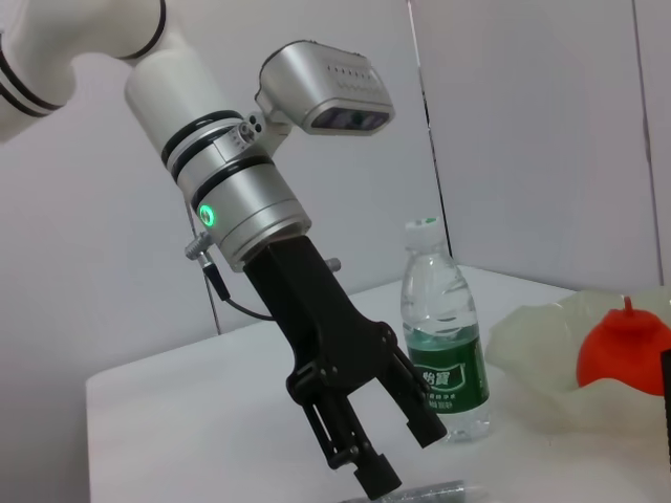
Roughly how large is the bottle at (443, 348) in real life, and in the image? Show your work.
Actual span ≈ 17.8 cm
Edges: (423, 220), (459, 441)
Apparent span = √((459 − 423)² + (441 − 220)²) = 224 px
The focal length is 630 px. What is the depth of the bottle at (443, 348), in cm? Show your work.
Depth = focal length × actual span ÷ apparent span = 630 × 17.8 ÷ 224 = 50.1 cm
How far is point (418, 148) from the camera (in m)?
1.02
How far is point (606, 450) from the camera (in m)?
0.46
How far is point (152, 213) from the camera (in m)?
0.89
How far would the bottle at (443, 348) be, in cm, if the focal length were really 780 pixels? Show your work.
Depth = focal length × actual span ÷ apparent span = 780 × 17.8 ÷ 224 = 62.0 cm
